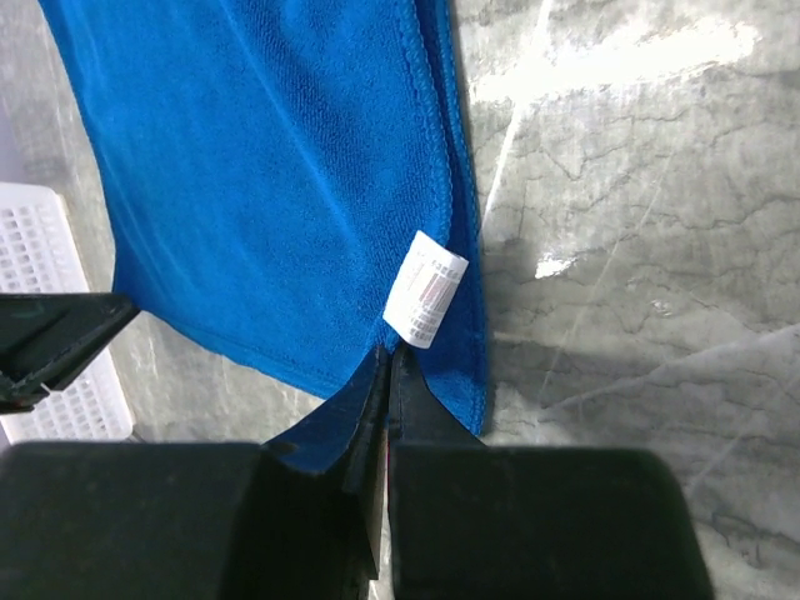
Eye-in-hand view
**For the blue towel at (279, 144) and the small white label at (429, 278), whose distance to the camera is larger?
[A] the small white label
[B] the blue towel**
[B] the blue towel

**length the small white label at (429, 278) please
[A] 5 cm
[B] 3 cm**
[B] 3 cm

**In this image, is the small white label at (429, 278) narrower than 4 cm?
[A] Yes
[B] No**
[A] Yes

